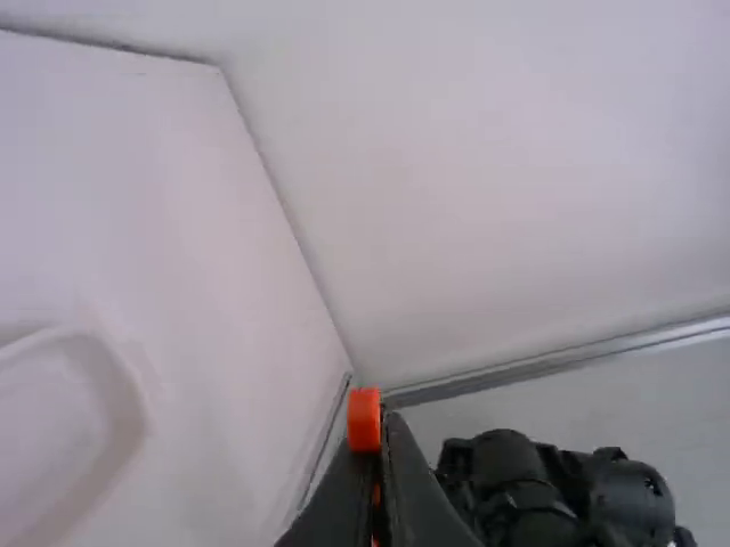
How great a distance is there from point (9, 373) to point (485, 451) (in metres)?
0.369

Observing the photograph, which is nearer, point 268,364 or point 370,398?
point 370,398

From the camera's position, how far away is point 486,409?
39.63 inches

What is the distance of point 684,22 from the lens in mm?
720

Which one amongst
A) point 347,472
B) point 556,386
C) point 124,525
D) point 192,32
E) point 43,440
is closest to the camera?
point 347,472

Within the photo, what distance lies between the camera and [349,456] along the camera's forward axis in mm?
74

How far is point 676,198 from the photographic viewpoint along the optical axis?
0.814 m

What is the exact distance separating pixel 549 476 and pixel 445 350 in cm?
69.9

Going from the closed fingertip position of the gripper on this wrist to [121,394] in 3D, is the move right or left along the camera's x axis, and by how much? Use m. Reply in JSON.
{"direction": "left", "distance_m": 0.240}

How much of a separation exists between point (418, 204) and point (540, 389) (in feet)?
1.594

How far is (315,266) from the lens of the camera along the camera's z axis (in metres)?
0.976

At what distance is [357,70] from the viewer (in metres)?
0.830

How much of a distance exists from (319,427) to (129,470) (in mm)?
450

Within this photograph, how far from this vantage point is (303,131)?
0.886 metres

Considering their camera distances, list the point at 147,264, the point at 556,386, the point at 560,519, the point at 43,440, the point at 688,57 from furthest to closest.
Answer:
the point at 556,386, the point at 688,57, the point at 147,264, the point at 43,440, the point at 560,519

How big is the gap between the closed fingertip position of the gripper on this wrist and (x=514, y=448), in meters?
0.227

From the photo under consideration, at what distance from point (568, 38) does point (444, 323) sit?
0.583 metres

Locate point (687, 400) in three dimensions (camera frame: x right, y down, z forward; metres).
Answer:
(0.660, 0.260, 0.931)

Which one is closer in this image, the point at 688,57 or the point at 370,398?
the point at 370,398

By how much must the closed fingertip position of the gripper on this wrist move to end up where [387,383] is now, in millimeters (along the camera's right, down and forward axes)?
(29, 214, 953)

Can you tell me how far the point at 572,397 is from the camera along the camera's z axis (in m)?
0.969

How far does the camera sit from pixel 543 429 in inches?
39.67

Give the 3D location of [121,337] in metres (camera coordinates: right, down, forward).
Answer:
(-0.265, 0.063, 0.462)

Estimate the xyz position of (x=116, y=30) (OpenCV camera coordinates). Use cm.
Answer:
(-33.3, -32.0, 56.9)

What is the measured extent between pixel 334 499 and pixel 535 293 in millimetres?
924

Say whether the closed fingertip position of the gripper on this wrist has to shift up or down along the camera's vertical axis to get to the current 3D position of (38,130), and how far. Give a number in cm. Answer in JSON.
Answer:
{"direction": "up", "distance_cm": 18.3}
